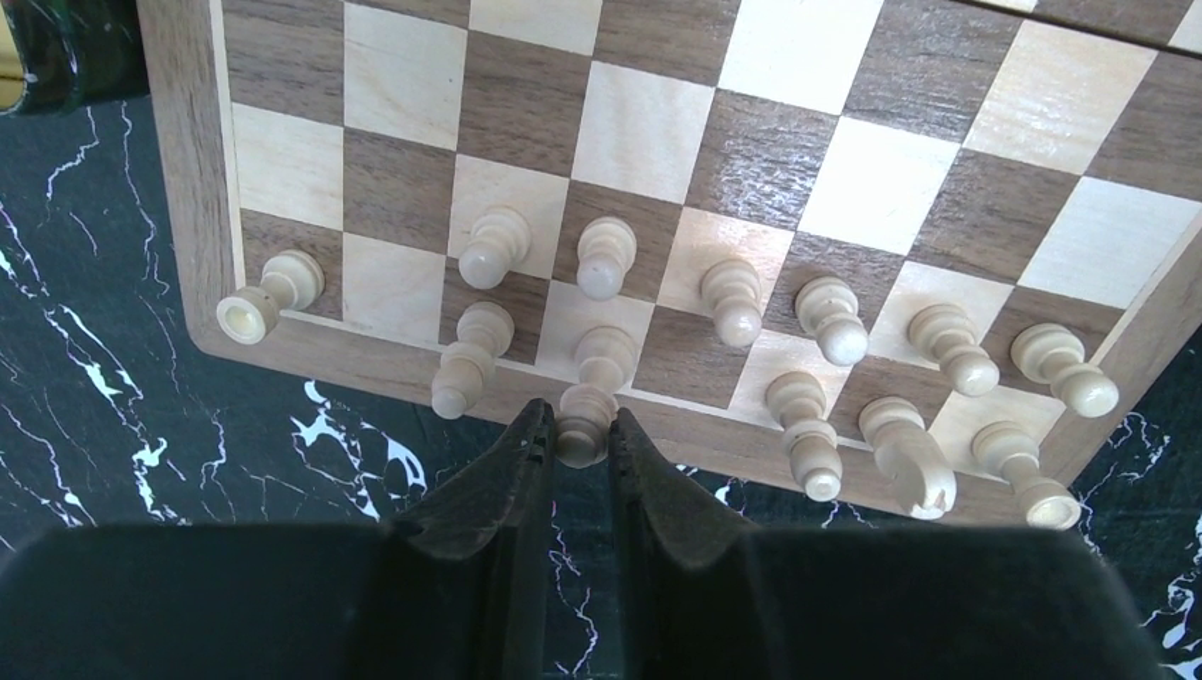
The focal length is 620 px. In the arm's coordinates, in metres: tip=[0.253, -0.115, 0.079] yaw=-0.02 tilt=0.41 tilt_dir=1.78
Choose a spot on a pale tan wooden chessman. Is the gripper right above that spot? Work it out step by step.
Pale tan wooden chessman: at (601, 371)
Where the gripper would land: (589, 373)
Error right in the picture ≈ 0.003 m
Error up in the picture ≈ -0.001 m
Picture right, in the arm's axes = (cos(yaw), sin(yaw)) = (cos(-0.02), sin(-0.02)) = (1.000, -0.020)
Picture up, in the arm's axes = (-sin(yaw), cos(yaw)) = (0.020, 1.000)
Move = error right × picture right + error up × picture up = 0.003 × (1.000, -0.020) + (-0.001) × (0.020, 1.000) = (0.003, -0.001) m
New position = tip + move = (0.253, -0.115) + (0.003, -0.001) = (0.256, -0.116) m
Distance to move = √(0.003² + (-0.001)²) = 0.003 m
Lined up (within 0.02 m)? 0.003 < 0.02, so yes
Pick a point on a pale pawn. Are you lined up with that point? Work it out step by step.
Pale pawn: at (607, 255)
Where the gripper would land: (589, 373)
Error right in the picture ≈ 0.004 m
Error up in the picture ≈ 0.035 m
Picture right, in the arm's axes = (cos(yaw), sin(yaw)) = (cos(-0.02), sin(-0.02)) = (1.000, -0.020)
Picture up, in the arm's axes = (-sin(yaw), cos(yaw)) = (0.020, 1.000)
Move = error right × picture right + error up × picture up = 0.004 × (1.000, -0.020) + 0.035 × (0.020, 1.000) = (0.005, 0.035) m
New position = tip + move = (0.253, -0.115) + (0.005, 0.035) = (0.258, -0.080) m
Distance to move = √(0.005² + 0.035²) = 0.035 m
Lined up (within 0.02 m)? 0.035 ≥ 0.02, so no
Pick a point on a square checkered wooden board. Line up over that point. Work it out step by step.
Square checkered wooden board: at (192, 213)
Where the gripper would land: (589, 373)
Error right in the picture ≈ -0.118 m
Error up in the picture ≈ 0.037 m
Picture right, in the arm's axes = (cos(yaw), sin(yaw)) = (cos(-0.02), sin(-0.02)) = (1.000, -0.020)
Picture up, in the arm's axes = (-sin(yaw), cos(yaw)) = (0.020, 1.000)
Move = error right × picture right + error up × picture up = -0.118 × (1.000, -0.020) + 0.037 × (0.020, 1.000) = (-0.117, 0.039) m
New position = tip + move = (0.253, -0.115) + (-0.117, 0.039) = (0.136, -0.076) m
Distance to move = √((-0.117)² + 0.039²) = 0.123 m
Lined up before moving (within 0.02 m)? 0.123 ≥ 0.02, so no
